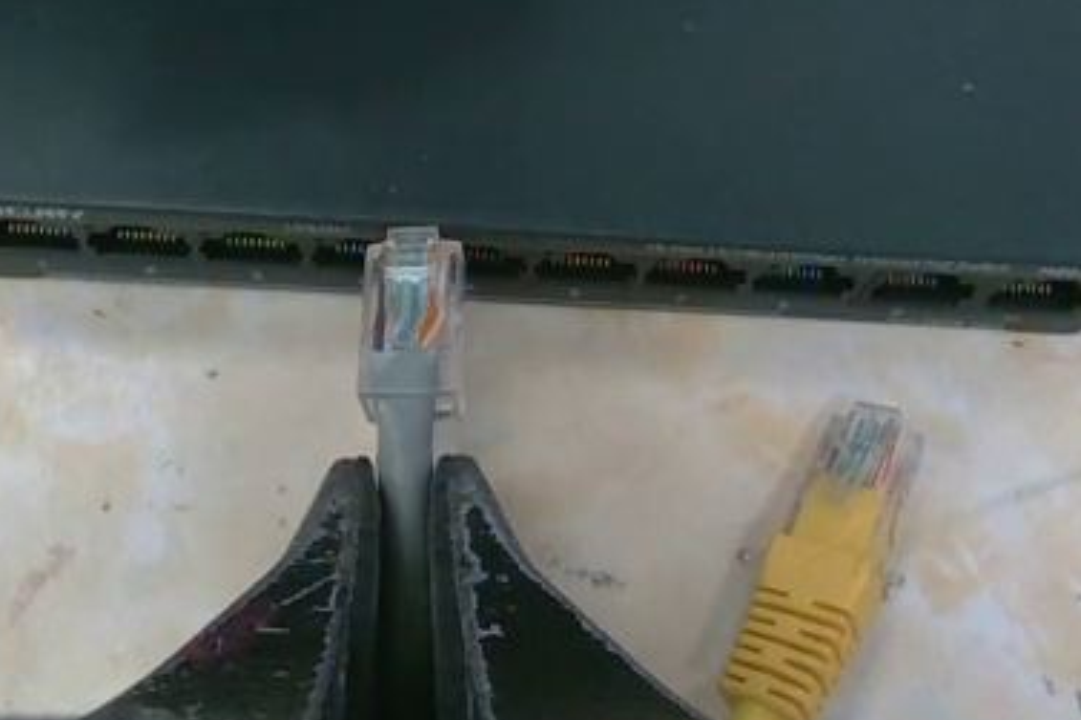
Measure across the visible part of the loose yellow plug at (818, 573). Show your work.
Actual span ≈ 1.5 cm
Endpoints: (764, 555), (883, 595)
Apparent span = √((883 - 764)² + (595 - 555)²) = 126 px
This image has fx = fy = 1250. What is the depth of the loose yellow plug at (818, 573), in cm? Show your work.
Distance = focal length · actual span / apparent span = 1250 · 1.5 / 126 = 14.9 cm
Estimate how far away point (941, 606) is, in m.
0.162
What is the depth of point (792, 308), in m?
0.173
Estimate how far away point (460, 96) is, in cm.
15.7
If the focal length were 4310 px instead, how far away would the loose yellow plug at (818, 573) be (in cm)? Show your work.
Distance = focal length · actual span / apparent span = 4310 · 1.5 / 126 = 51.3 cm
